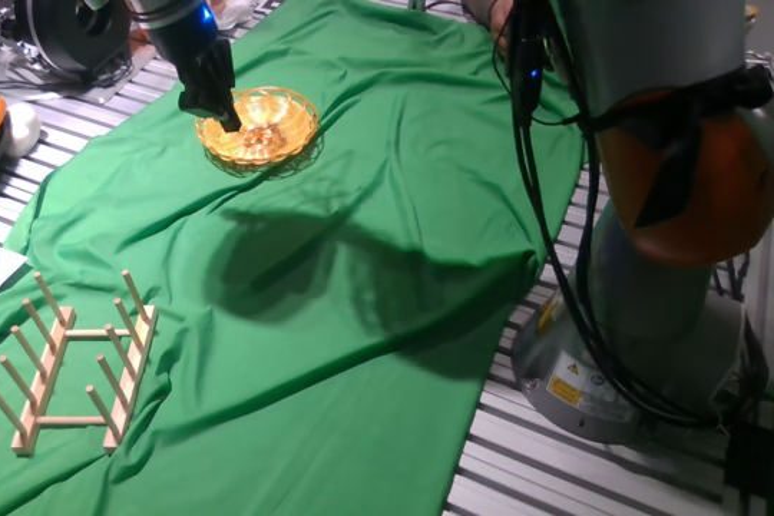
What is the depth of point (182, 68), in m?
0.741
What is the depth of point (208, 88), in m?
0.775
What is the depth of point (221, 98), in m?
0.798
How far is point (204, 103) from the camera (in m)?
0.758
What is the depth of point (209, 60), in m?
0.777
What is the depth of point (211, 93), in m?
0.788
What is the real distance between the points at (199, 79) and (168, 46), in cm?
5.1
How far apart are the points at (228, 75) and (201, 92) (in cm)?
4.1
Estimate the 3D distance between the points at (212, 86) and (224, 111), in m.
0.037
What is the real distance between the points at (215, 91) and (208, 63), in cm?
3.5
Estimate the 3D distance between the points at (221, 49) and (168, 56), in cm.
9.6
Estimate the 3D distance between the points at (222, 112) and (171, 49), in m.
0.109
